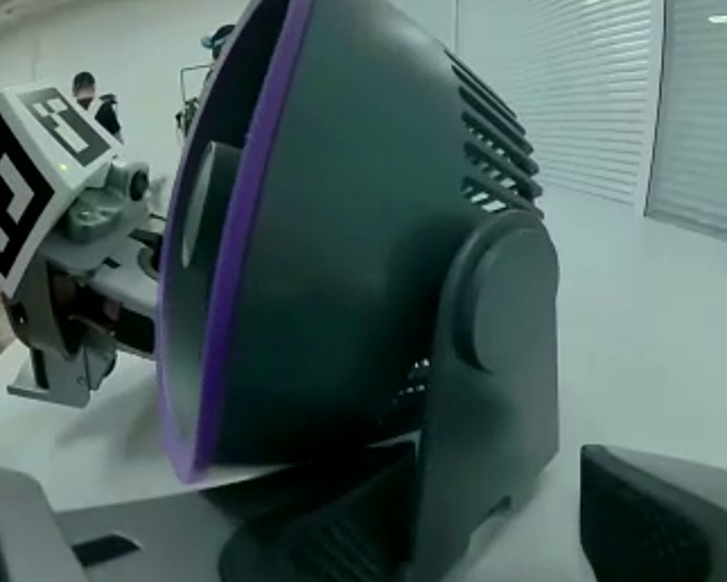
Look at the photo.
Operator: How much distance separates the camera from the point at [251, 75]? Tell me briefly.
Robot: The point at [251, 75] sits 13.6 centimetres from the camera.
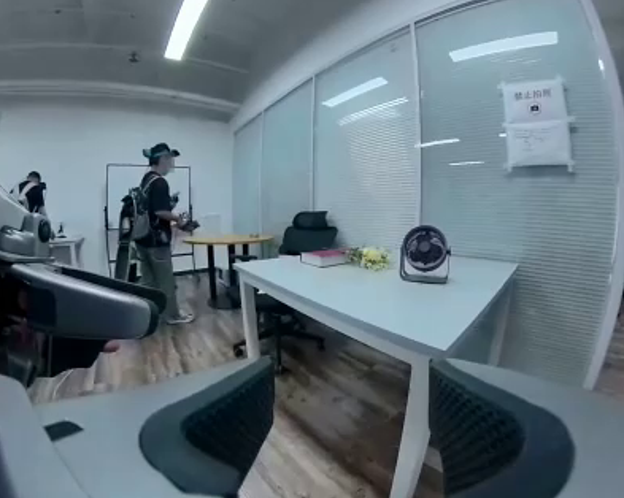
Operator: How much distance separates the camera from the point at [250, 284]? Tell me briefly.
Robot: The point at [250, 284] sits 115.8 centimetres from the camera.
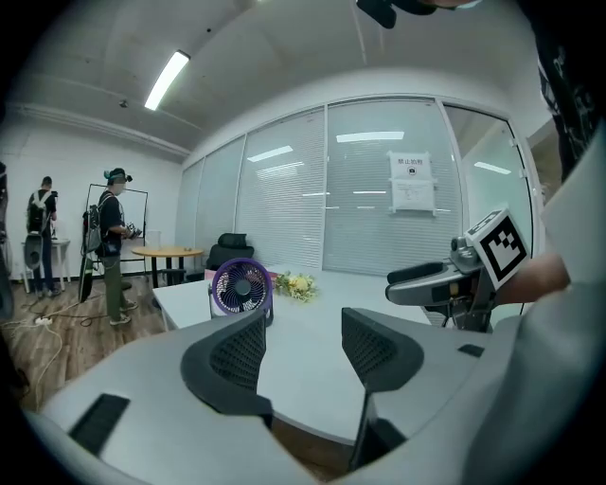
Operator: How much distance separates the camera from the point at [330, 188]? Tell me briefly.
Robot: The point at [330, 188] sits 115.3 centimetres from the camera.
